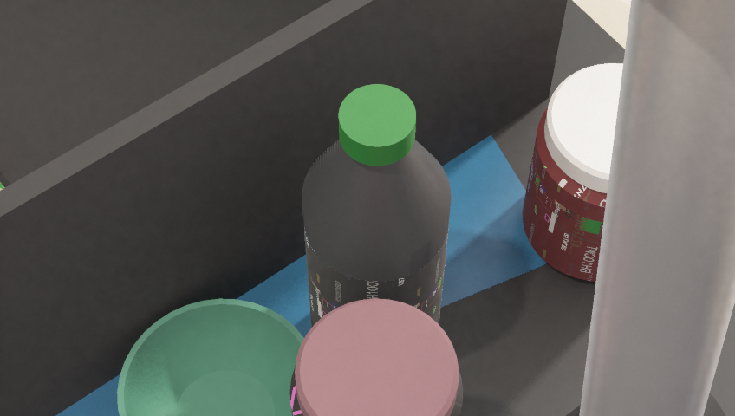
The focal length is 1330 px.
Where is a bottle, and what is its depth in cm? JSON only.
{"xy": [376, 210], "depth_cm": 53.3}
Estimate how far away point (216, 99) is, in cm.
54.5
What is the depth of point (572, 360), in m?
0.664
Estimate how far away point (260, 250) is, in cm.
66.2
